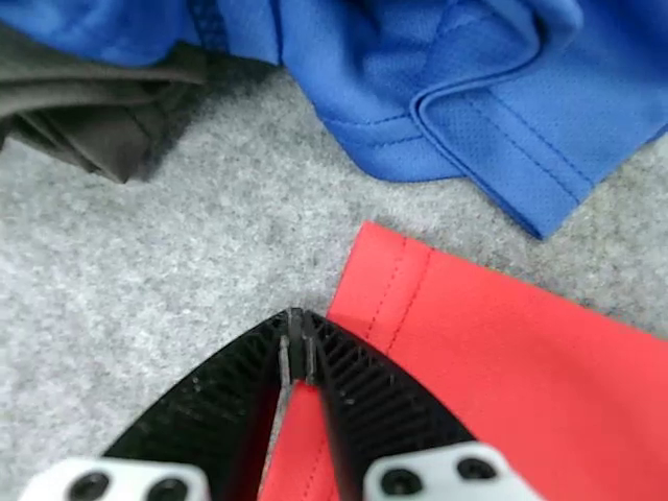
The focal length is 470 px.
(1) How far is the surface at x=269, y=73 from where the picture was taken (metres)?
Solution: 0.120 metres
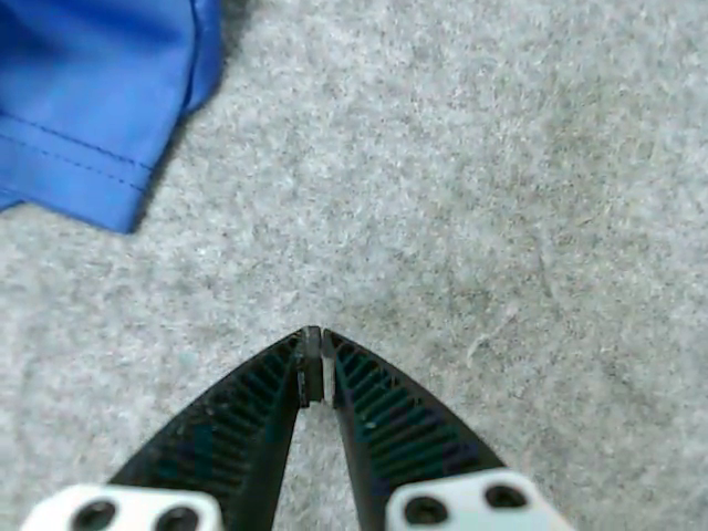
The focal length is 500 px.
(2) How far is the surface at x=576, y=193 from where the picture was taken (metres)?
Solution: 0.146 metres
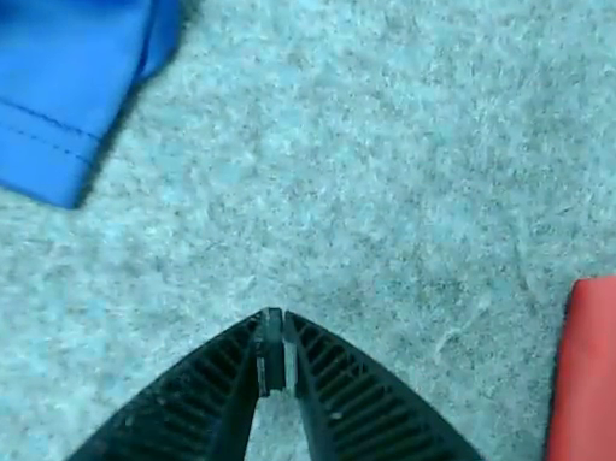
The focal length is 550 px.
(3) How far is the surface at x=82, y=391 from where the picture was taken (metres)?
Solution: 0.135 metres
